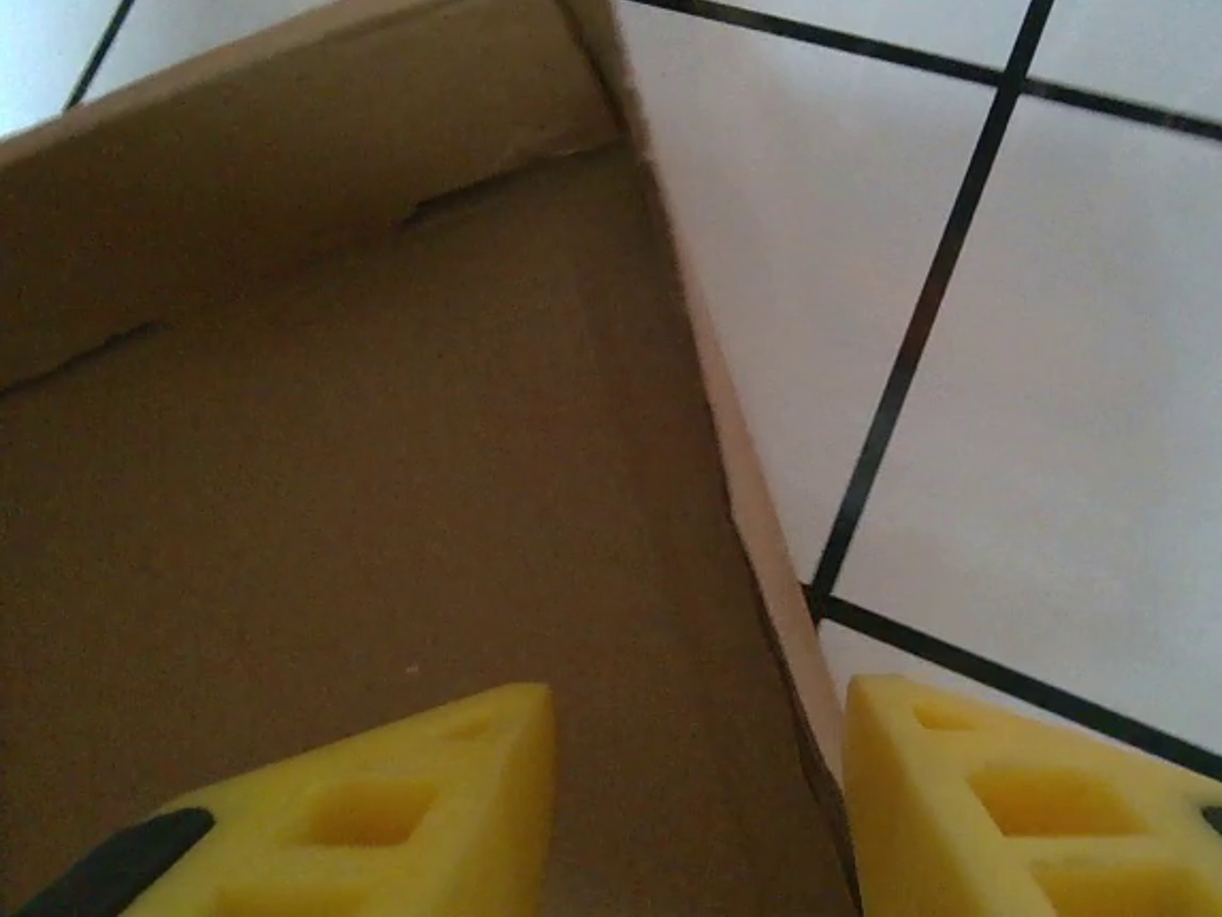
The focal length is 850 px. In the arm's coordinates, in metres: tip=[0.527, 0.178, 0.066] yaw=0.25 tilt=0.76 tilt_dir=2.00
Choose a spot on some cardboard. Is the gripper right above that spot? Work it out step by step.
Cardboard: at (363, 425)
Going straight down, the gripper lands at: (748, 702)
Offset right in the image ~ -0.072 m
Offset up in the image ~ 0.051 m
Image right, in the arm's axes = (cos(yaw), sin(yaw)) = (cos(0.25), sin(0.25)) = (0.969, 0.247)
Image up, in the arm's axes = (-sin(yaw), cos(yaw)) = (-0.247, 0.969)
Move = offset right * image right + offset up * image up = -0.072 * (0.969, 0.247) + 0.051 * (-0.247, 0.969) = (-0.082, 0.032) m
Target = tip + move = (0.527, 0.178) + (-0.082, 0.032) = (0.445, 0.210) m
Distance to move = sqrt((-0.082)**2 + 0.032**2) = 0.088 m
Lined up (within 0.02 m)? 0.088 >= 0.02, so no
